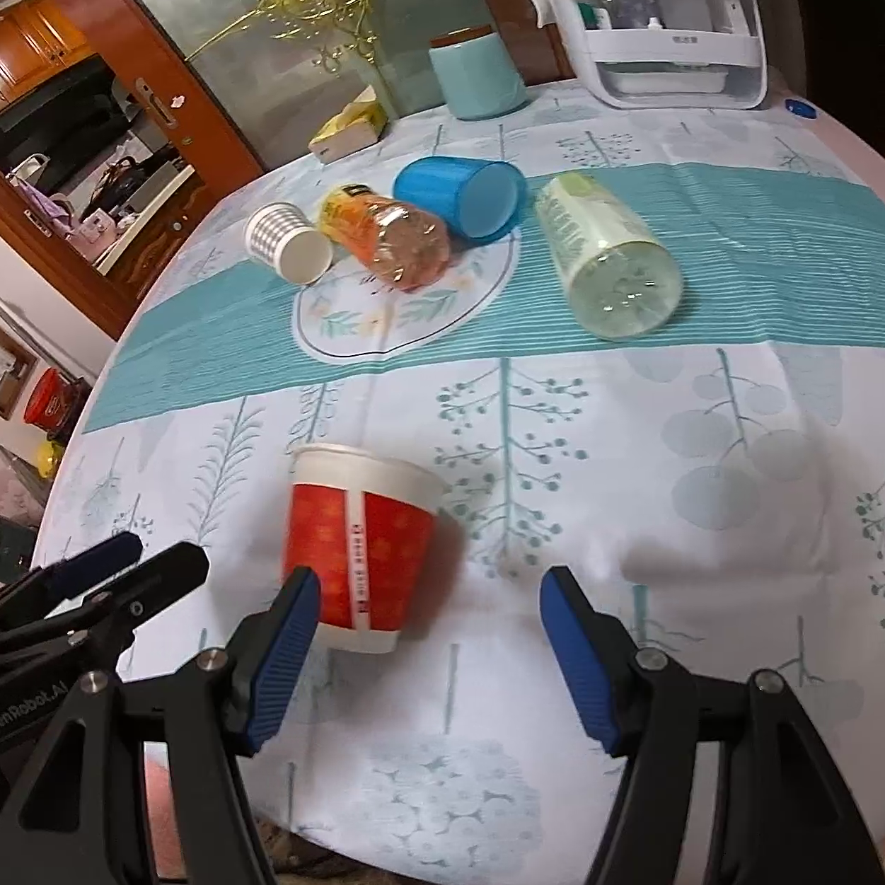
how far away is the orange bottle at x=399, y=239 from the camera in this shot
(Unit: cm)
26.5 cm

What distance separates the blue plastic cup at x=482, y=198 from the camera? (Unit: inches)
10.7 in

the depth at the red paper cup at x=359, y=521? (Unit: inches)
6.3 in

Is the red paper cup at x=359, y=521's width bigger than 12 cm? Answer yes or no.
no

